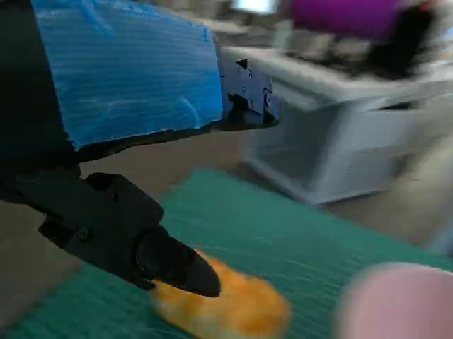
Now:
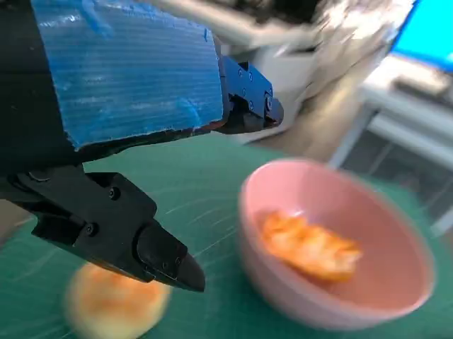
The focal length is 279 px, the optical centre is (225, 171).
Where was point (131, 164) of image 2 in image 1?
[186, 232]
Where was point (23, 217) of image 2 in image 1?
[43, 295]
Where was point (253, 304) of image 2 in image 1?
out of view
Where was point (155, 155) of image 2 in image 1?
[216, 223]
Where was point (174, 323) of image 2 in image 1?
out of view
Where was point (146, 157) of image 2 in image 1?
[205, 224]
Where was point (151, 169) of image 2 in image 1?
[208, 242]
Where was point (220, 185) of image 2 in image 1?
[296, 274]
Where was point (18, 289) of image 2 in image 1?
out of view
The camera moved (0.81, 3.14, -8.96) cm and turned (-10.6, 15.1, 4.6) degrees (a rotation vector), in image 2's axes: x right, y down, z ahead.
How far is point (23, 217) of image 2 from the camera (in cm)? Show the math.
Match in image 1: (43, 295)
Lens distortion: small
With the camera's turn undone = (43, 295) rotated by (10.6, -15.1, -4.6) degrees = (-54, 277)
Disparity in x = -54 - 23 = -77 px
Pixels from centre = -54 - 225 = -279 px
Depth = (focal length * move right - pixels from centre * move ahead) / disparity = (279 * 0.81 - (-279) * (-8.96)) / (-77) = (225.99 - 2499.84) / (-77) = -2273.85 / (-77) = 29.5 cm
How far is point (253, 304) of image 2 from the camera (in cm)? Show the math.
Match in image 1: out of view, so can't triangulate
Depth ~ 28.8 cm
